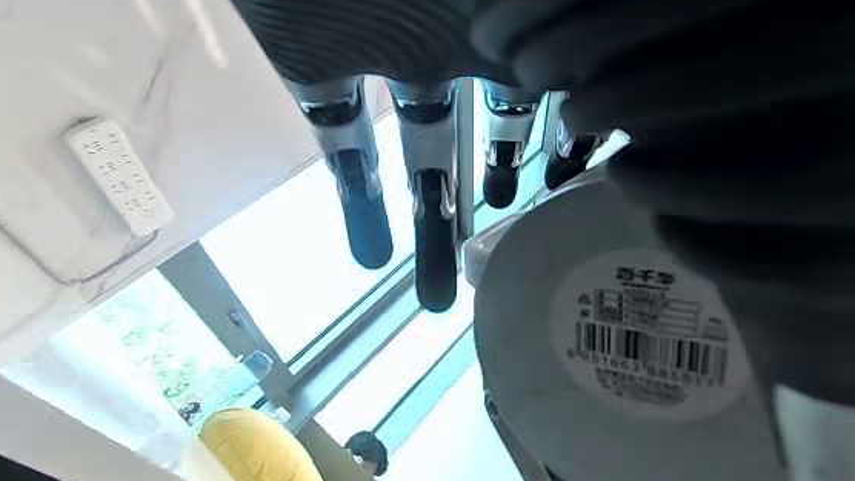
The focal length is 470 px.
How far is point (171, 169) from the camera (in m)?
0.865
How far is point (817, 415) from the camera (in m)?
0.066
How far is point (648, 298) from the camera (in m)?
0.104
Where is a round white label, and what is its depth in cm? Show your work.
Location: (645, 332)
Edges: (603, 254), (685, 418)
Size in pixels = sqrt((685 - 603)**2 + (418 - 254)**2) = 183 px
True size ~ 4.1 cm
Distance = focal length * true size / size in pixels = 470 * 4.1 / 183 = 10.5 cm
